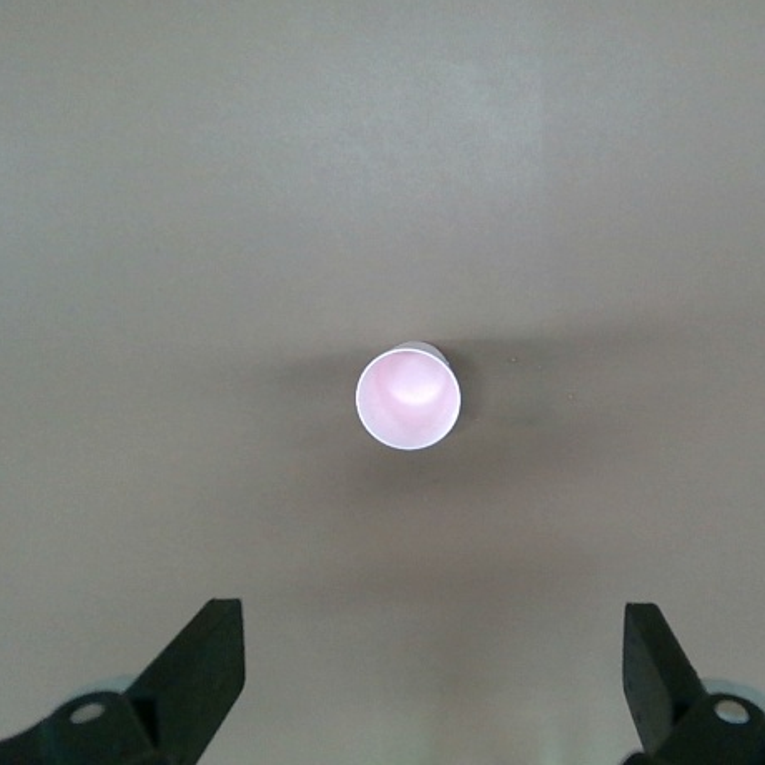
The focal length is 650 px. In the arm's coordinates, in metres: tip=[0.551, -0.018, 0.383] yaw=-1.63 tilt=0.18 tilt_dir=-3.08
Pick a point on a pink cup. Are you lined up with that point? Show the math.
Pink cup: pixel (408, 398)
Where the gripper would land: (454, 325)
Error right in the picture ≈ -0.041 m
Error up in the picture ≈ -0.058 m
Picture right, in the arm's axes = (cos(yaw), sin(yaw)) = (cos(-1.63), sin(-1.63)) = (-0.059, -0.998)
Picture up, in the arm's axes = (-sin(yaw), cos(yaw)) = (0.998, -0.059)
Move = error right × picture right + error up × picture up = -0.041 × (-0.059, -0.998) + (-0.058) × (0.998, -0.059) = (-0.055, 0.044) m
Target = tip + move = (0.551, -0.018) + (-0.055, 0.044) = (0.496, 0.026) m
Distance to move = √((-0.055)² + 0.044²) = 0.070 m
Lined up (within 0.02 m)? 0.070 ≥ 0.02, so no
